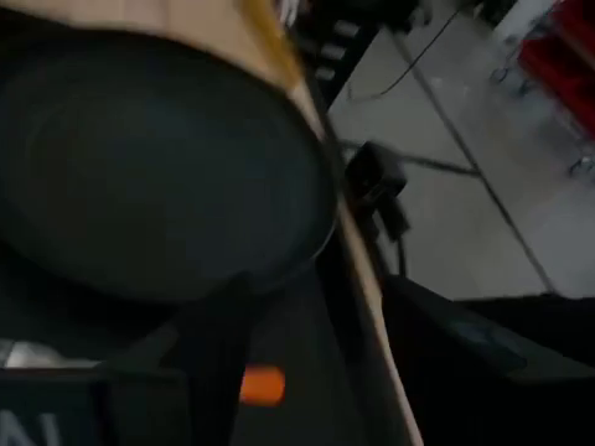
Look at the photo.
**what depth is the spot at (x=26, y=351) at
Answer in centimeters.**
19.4cm

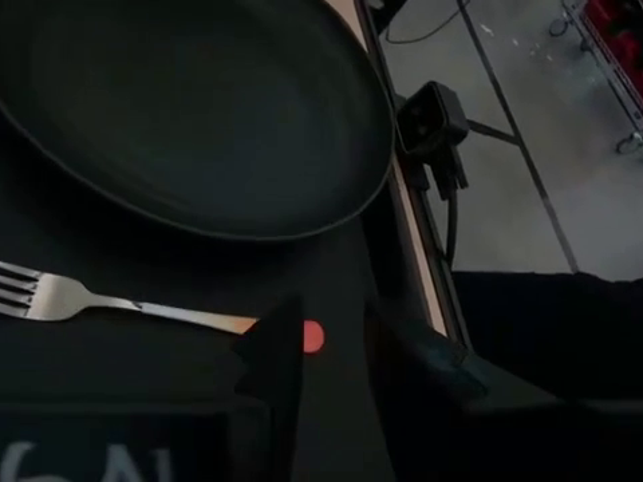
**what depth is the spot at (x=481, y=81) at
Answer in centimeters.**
245.5cm

